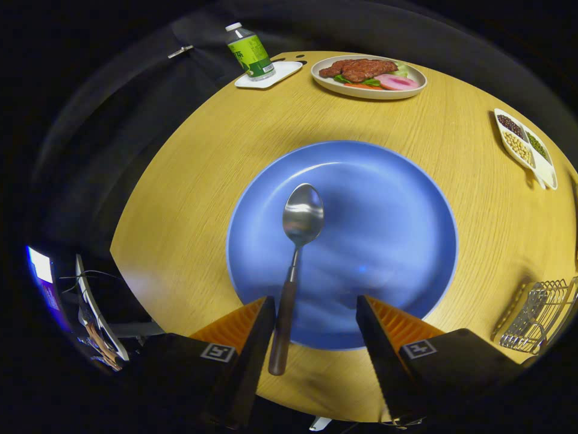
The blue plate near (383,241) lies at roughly 0.162 meters from the camera.
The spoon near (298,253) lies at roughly 0.179 meters from the camera.
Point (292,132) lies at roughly 0.251 meters from the camera.
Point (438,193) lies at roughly 0.139 meters from the camera.
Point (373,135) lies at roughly 0.213 meters from the camera.
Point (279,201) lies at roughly 0.201 meters from the camera.
